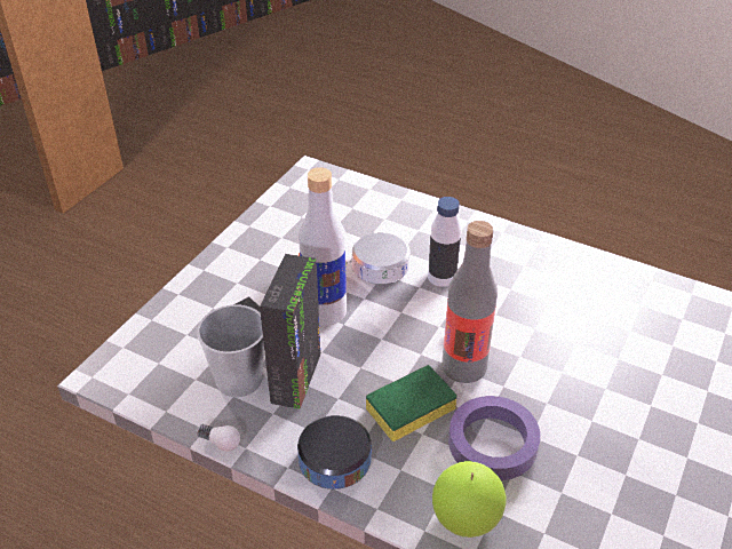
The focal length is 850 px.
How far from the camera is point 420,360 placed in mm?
1118

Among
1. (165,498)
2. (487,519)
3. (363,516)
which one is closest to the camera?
(487,519)

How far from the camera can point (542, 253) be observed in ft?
4.208

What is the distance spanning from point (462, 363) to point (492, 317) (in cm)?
7.8

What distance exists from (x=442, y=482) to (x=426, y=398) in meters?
0.149

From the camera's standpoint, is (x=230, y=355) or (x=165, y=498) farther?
(x=165, y=498)

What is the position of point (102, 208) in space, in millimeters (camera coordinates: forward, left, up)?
(2808, 863, 215)

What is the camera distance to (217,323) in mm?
1064

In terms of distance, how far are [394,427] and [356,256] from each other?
12.02 inches

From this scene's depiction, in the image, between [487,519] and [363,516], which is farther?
[363,516]

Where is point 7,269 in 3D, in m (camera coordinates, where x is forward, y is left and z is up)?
(2.583, 1.075, 0.015)

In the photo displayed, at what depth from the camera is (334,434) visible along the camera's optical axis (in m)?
0.985

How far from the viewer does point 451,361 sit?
1.075 meters

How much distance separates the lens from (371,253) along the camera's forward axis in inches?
48.31

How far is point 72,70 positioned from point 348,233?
165.8 cm

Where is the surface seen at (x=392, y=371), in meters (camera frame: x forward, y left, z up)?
(1.104, -0.035, -0.126)

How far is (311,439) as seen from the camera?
979 millimetres

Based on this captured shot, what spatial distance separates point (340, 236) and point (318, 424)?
242 millimetres

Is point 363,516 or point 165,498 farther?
point 165,498

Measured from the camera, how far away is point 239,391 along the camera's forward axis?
3.488ft

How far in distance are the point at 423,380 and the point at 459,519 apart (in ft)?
0.709

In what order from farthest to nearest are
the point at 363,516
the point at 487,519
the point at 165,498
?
the point at 165,498, the point at 363,516, the point at 487,519

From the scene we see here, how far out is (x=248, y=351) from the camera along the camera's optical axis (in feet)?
3.315
